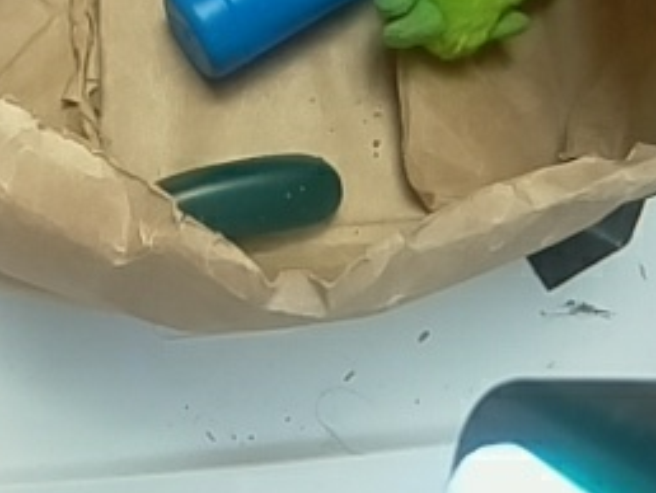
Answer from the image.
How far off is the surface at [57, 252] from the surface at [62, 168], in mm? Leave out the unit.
18
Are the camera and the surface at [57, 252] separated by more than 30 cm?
No
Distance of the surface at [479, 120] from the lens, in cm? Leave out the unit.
29.7
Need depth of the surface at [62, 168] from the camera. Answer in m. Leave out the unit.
0.148
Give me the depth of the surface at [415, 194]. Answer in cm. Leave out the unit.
29.5
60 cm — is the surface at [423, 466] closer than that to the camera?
Yes
